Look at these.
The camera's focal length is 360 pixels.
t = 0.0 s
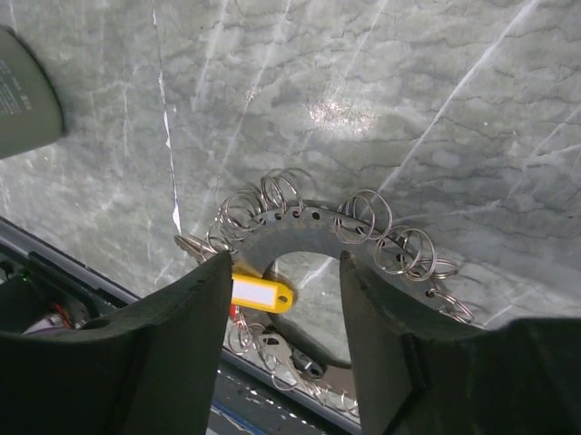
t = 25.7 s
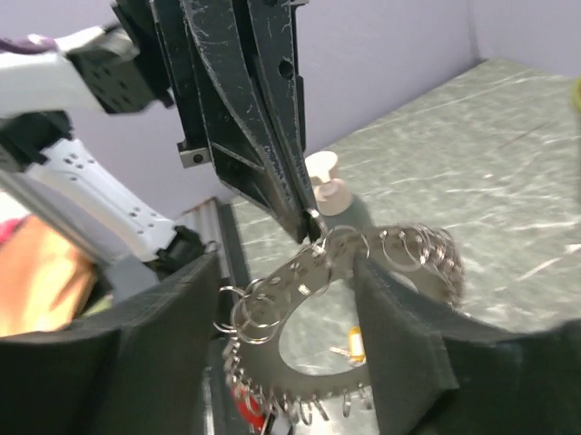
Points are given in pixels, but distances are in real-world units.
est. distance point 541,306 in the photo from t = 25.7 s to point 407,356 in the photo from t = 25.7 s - 17.2 in
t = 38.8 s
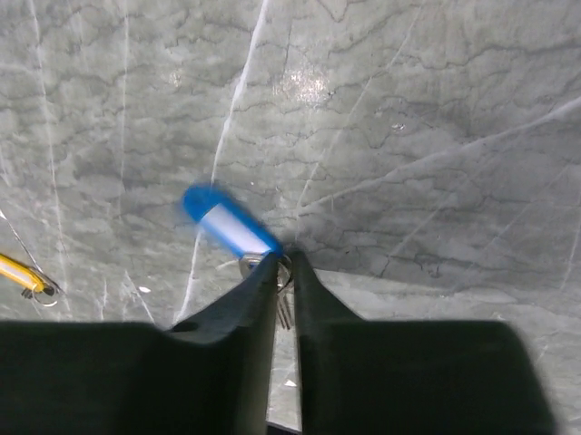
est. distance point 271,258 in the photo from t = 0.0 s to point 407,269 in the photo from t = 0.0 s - 3.2 in
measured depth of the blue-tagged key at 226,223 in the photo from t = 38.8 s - 5.9 in
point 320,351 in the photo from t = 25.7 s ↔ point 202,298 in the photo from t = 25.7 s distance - 15.8 in
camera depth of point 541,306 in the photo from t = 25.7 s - 16.2 in
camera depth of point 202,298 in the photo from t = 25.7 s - 4.7 in
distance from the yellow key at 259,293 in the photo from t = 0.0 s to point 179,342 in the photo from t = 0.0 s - 5.5 in
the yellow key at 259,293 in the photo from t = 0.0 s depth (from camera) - 8.6 in
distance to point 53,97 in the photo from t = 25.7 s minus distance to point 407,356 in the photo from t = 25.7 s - 10.2 in
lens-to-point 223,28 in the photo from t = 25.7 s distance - 6.3 in
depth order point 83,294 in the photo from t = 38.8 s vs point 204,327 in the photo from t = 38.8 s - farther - Point 83,294 in the photo from t = 38.8 s
